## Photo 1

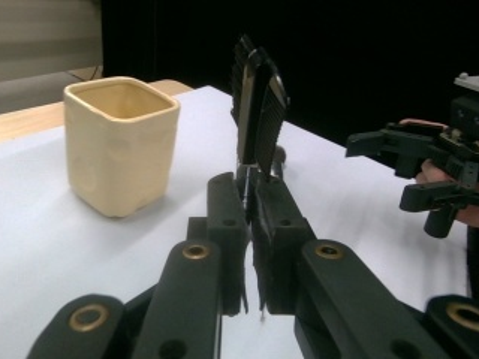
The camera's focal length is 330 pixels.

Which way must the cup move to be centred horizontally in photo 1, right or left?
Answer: Right.
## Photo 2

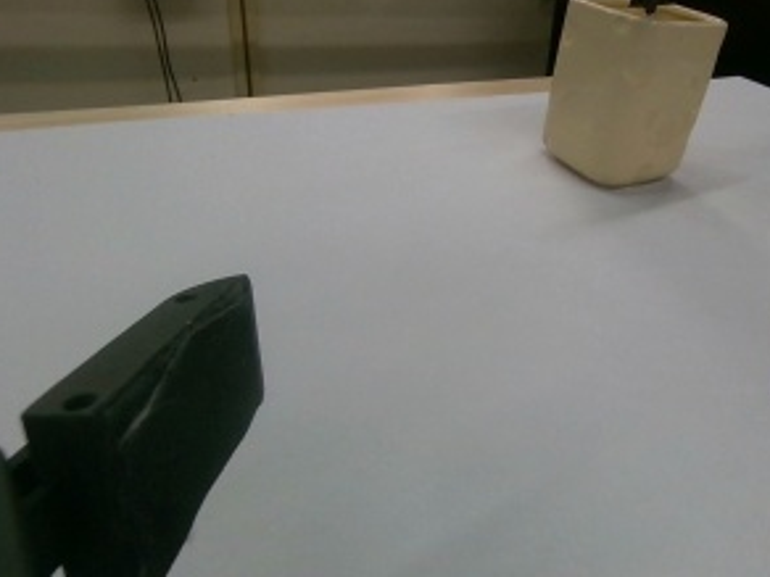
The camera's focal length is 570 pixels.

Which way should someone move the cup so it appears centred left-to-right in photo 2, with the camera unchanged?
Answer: Left.
